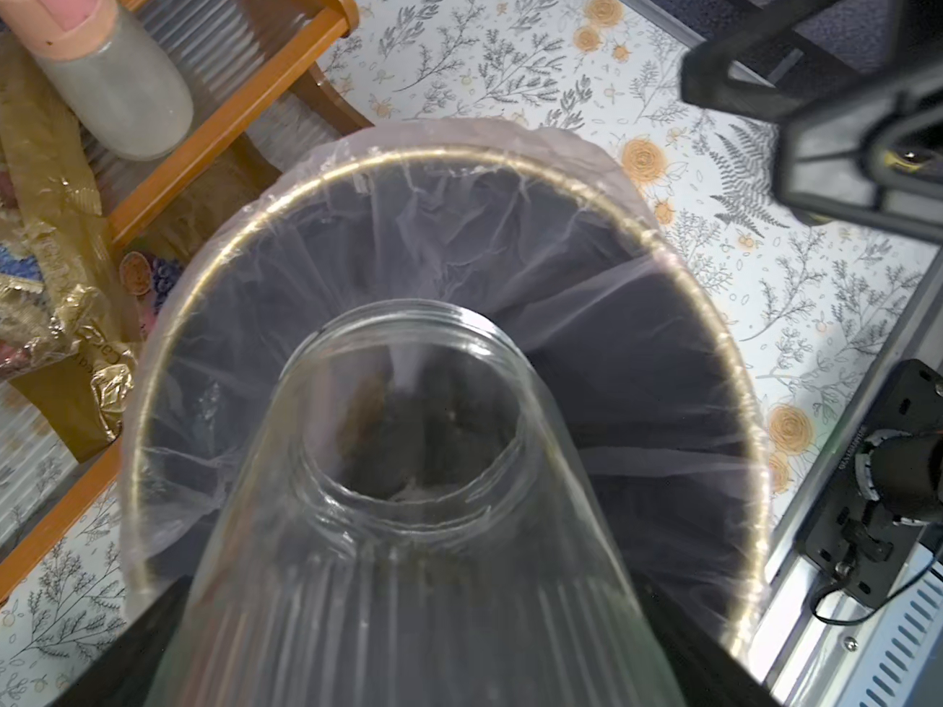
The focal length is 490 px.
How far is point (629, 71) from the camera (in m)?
0.52
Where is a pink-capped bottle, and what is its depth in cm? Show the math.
Position in the image: (107, 66)
Edge pixels: (44, 70), (123, 7)
Apparent size = √((123 − 44)² + (70 − 7)²) = 101 px
Real size ≈ 5.1 cm
Depth = focal length × real size / apparent size = 490 × 5.1 / 101 = 24.7 cm
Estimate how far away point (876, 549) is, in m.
0.39
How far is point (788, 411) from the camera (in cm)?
43.3
